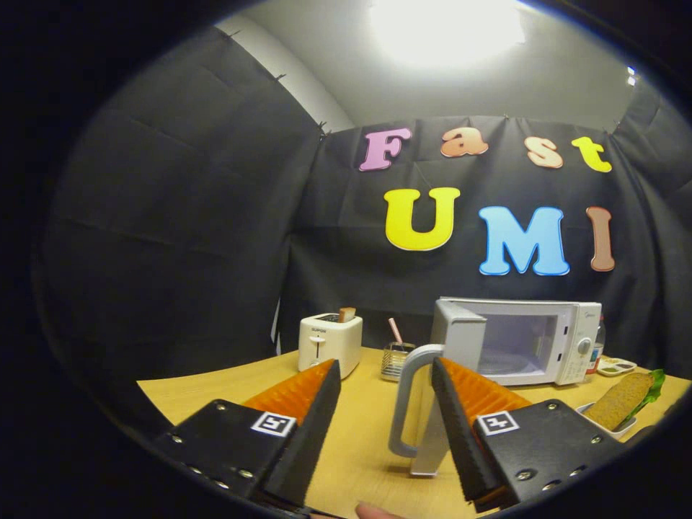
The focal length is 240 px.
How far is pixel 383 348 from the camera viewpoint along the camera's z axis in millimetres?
827

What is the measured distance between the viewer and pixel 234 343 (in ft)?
2.700

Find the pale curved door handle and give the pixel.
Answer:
(403, 404)

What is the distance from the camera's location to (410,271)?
838 millimetres

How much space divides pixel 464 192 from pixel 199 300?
110.7 centimetres

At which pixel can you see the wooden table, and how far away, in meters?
[210, 393], 0.316 meters

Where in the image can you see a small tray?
[615, 366]

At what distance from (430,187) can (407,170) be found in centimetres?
16.4

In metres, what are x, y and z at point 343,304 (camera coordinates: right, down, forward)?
(-0.014, 0.206, 0.934)

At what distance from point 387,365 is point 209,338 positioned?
2.146ft

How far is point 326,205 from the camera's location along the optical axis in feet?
3.569

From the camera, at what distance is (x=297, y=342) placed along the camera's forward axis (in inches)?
38.75

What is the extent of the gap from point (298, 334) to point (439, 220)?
806 millimetres

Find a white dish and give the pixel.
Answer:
(613, 434)

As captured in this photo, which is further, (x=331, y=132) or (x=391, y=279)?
(x=331, y=132)

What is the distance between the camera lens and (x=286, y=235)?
3.568 ft

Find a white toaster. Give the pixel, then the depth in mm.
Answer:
[330, 343], 490 mm

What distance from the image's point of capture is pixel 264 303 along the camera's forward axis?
0.970 m

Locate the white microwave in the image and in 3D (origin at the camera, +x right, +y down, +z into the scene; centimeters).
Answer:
(574, 339), at (47.4, 19.7, 29.4)

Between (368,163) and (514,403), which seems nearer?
(514,403)

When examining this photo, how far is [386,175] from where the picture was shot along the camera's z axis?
1.024m

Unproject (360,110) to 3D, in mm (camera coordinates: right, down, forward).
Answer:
(69, -1919, 2160)
